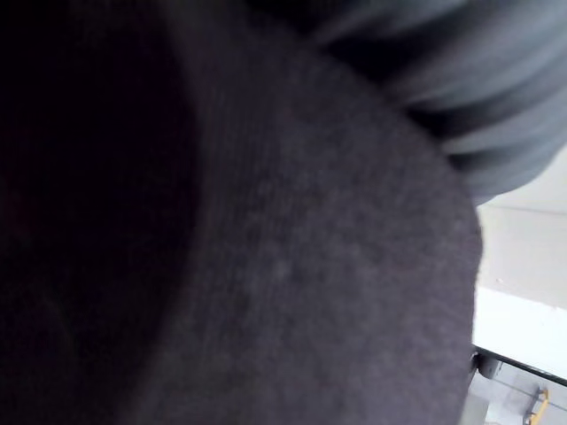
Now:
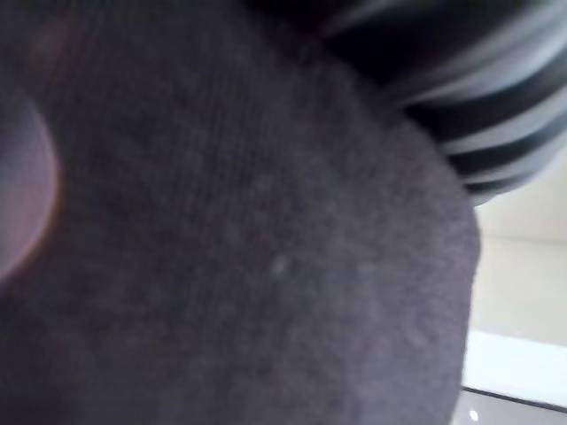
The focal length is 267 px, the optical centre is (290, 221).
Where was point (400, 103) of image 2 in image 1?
on the gripper
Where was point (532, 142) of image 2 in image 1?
on the gripper
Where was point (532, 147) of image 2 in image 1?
on the gripper
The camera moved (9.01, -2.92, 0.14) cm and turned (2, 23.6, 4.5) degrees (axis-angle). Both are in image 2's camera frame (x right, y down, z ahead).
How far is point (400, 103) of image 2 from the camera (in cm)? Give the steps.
Match in image 1: it moves with the camera, so can't triangulate
Depth by eye ≈ 6.1 cm
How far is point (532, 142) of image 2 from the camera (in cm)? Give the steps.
Match in image 1: it moves with the camera, so can't triangulate
Depth by eye ≈ 6.4 cm
